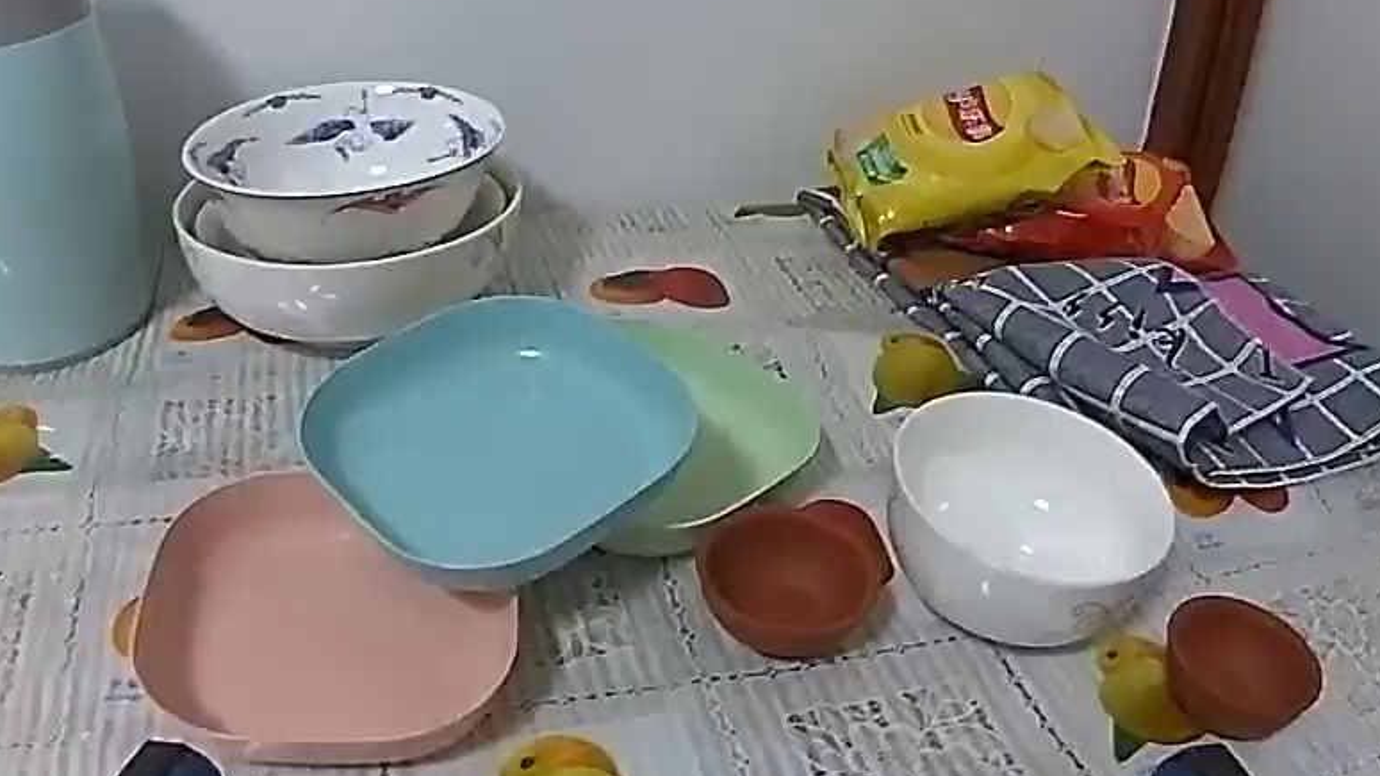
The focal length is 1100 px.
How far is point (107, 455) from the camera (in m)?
0.47
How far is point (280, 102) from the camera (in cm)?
60.8
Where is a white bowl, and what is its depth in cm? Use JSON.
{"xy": [1027, 518], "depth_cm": 47.2}
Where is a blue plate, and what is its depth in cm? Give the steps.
Position in the image: (503, 429)
Opposite edges: (380, 538), (606, 325)
Size in the image = √((606 - 380)² + (538 - 325)²) = 311 px
True size ≈ 13.1 cm
Depth = focal length × true size / size in the image = 1100 × 13.1 / 311 = 46.3 cm
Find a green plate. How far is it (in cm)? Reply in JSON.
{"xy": [751, 420], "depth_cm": 52.9}
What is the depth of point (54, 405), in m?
0.49
